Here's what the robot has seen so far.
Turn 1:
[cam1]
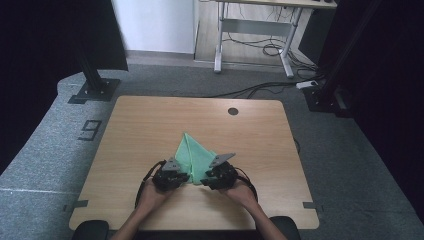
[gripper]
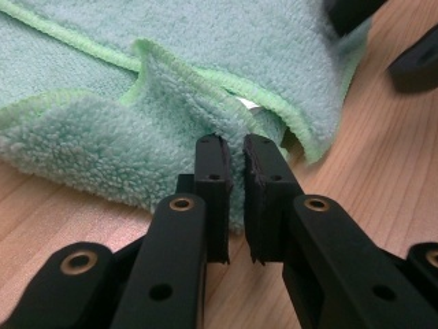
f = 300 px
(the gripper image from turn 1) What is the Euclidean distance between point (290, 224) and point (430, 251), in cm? around 2.8 centimeters
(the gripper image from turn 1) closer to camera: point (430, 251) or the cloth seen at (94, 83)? point (430, 251)
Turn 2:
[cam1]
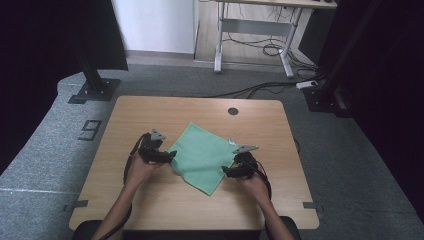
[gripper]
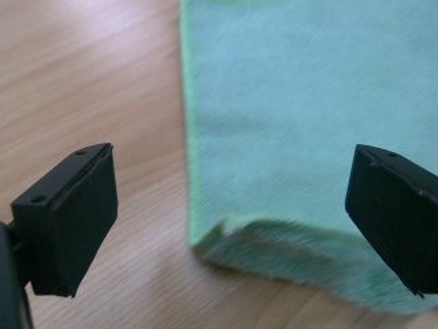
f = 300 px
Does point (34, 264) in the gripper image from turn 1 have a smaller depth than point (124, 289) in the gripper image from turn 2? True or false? true
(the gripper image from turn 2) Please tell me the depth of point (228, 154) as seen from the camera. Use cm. around 17.3 centimeters
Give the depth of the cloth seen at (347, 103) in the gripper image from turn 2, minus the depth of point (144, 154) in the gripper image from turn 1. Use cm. 9.7 centimeters
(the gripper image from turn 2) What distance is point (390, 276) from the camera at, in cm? around 14.2 centimeters
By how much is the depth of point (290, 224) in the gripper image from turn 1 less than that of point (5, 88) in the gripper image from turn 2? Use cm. 12.4 centimeters
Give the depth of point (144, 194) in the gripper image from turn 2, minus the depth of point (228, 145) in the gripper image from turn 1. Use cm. 6.3 centimeters
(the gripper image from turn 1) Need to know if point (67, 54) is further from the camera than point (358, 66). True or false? false
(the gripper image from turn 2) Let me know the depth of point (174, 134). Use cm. around 17.9 centimeters
